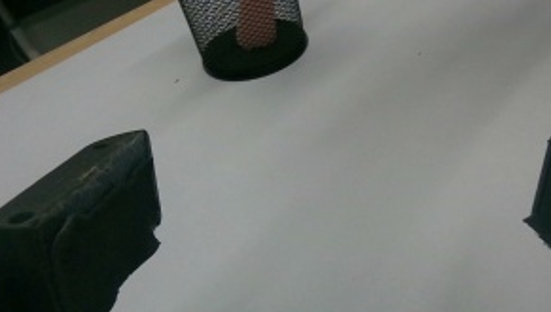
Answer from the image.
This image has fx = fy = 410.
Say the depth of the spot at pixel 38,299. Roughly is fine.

0.07 m

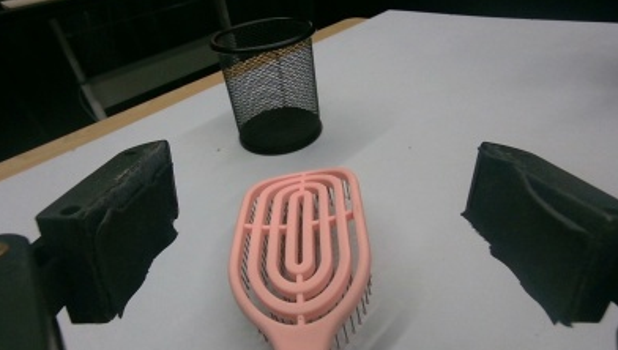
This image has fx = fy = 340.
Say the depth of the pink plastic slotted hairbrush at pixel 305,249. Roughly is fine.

0.18 m

